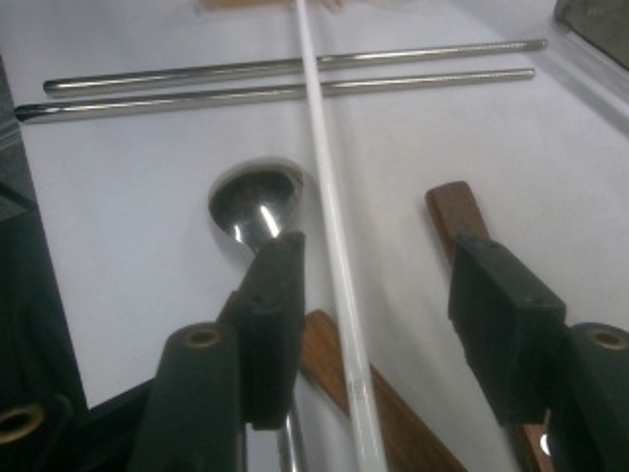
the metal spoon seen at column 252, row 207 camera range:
157 mm
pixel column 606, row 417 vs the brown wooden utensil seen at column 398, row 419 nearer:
pixel column 606, row 417
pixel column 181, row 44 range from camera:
225 mm
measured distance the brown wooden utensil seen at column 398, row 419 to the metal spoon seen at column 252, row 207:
86 mm
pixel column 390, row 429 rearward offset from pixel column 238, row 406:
62 mm
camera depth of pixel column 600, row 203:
149 mm
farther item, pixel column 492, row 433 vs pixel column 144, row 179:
pixel column 144, row 179
